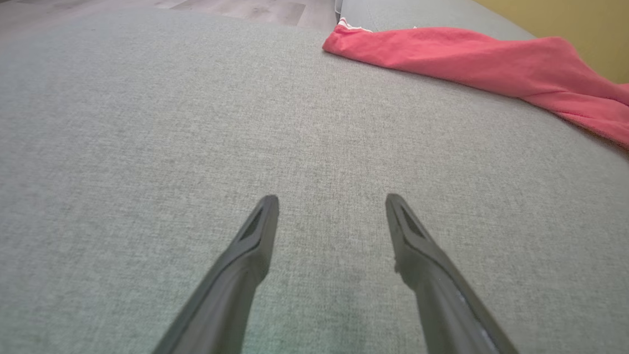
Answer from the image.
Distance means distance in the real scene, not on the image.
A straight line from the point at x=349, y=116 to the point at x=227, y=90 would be 0.098 m long.
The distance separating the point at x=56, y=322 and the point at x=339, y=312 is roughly 0.113 m.
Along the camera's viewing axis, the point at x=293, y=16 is 1.759 m out.
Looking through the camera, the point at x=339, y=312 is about 0.115 m away.
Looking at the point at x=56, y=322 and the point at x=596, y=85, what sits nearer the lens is the point at x=56, y=322.
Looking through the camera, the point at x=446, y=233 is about 0.145 m away.
